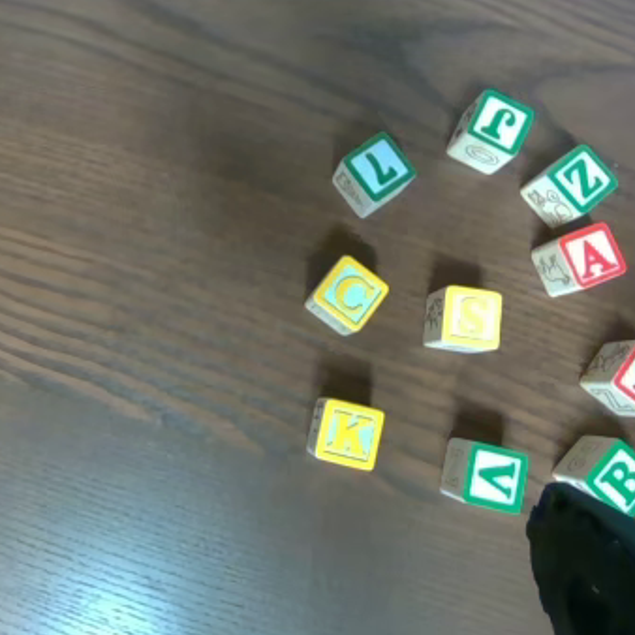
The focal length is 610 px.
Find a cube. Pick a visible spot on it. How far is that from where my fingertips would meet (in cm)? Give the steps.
Where the fingertips would meet: pixel (225, 519), depth ≈ 9.5 cm
Cube: pixel (581, 262), depth ≈ 32.0 cm
Forward = object depth - fingertip depth = 32.0 - 9.5 = 22.5 cm
Right of the fingertips ≈ 18.5 cm
Down from the fingertips ≈ -5.6 cm
Straight-line distance = √(forward² + right² + down²) = √(22.5² + 18.5² + (-5.6)²) = 29.7 cm
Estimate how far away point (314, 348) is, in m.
0.34
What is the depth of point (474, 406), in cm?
33.8
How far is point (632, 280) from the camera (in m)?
0.35
